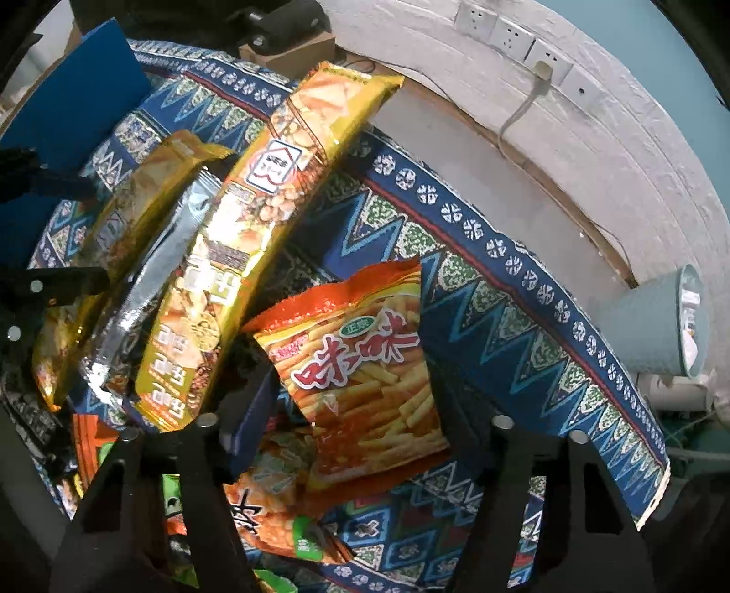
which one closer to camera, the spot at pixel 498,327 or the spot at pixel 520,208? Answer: The spot at pixel 498,327
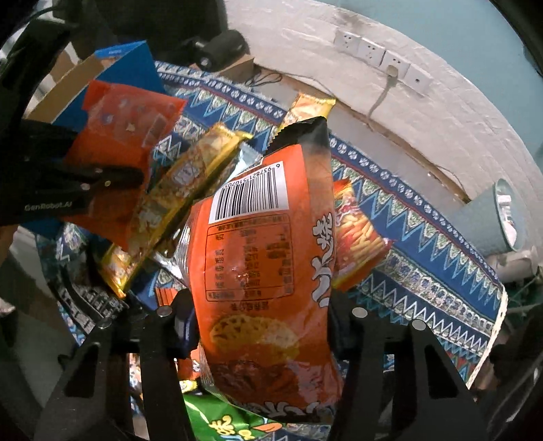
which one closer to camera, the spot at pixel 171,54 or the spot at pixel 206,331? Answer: The spot at pixel 206,331
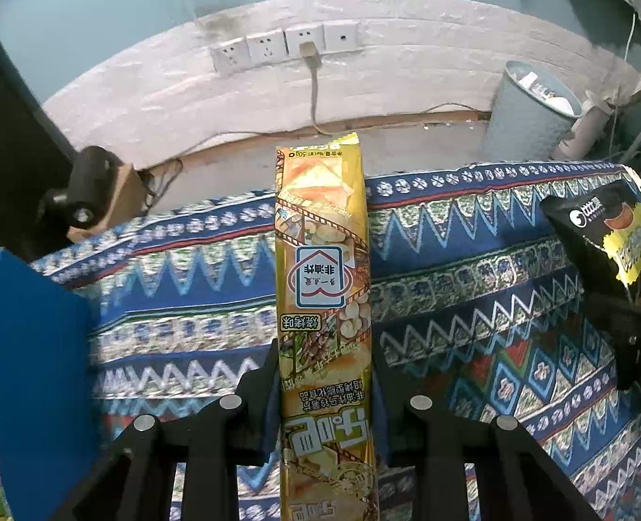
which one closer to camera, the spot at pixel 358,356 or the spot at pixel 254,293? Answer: The spot at pixel 358,356
